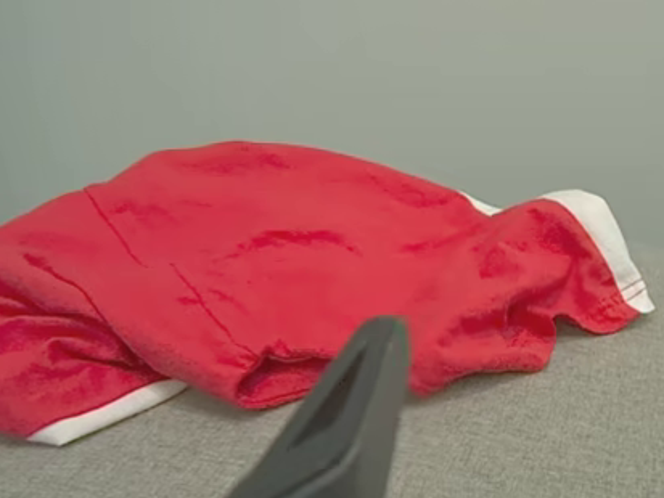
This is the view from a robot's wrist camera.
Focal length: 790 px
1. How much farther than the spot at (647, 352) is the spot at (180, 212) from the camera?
around 89 mm
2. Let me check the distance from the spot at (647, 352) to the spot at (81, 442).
around 227 mm
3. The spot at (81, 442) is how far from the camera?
around 310 mm
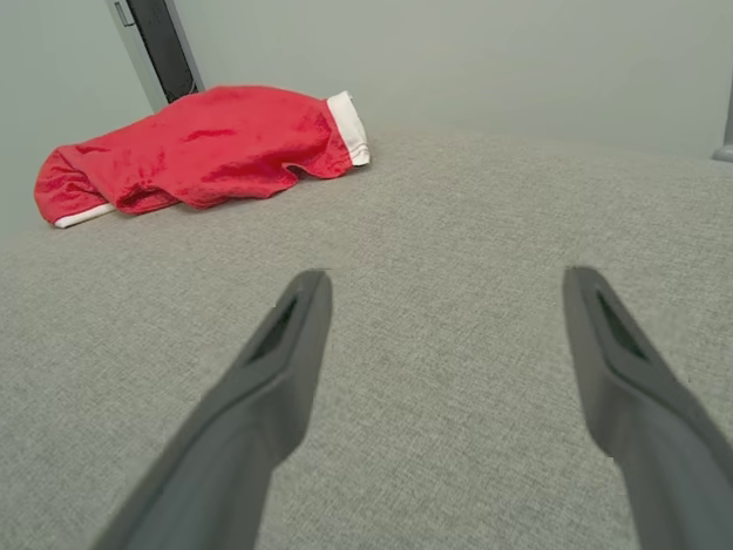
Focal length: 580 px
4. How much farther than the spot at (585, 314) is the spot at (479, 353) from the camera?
around 157 mm
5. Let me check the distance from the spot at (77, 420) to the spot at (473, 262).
around 208 mm
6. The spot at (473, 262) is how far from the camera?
around 309 mm
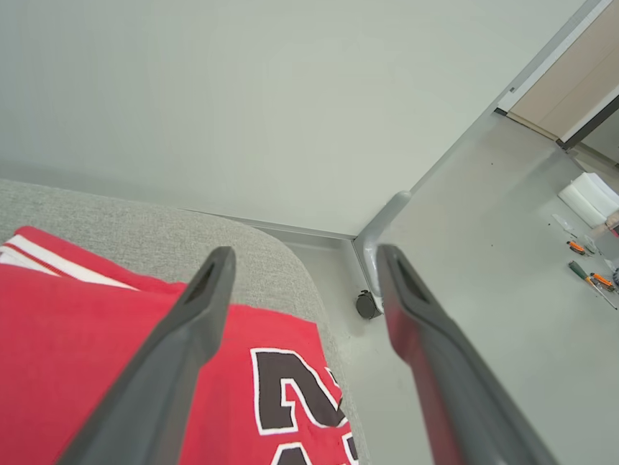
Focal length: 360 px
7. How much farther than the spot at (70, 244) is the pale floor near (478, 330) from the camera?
around 944 mm
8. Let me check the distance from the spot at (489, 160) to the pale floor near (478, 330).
around 1511 mm
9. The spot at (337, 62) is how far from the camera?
around 511 mm
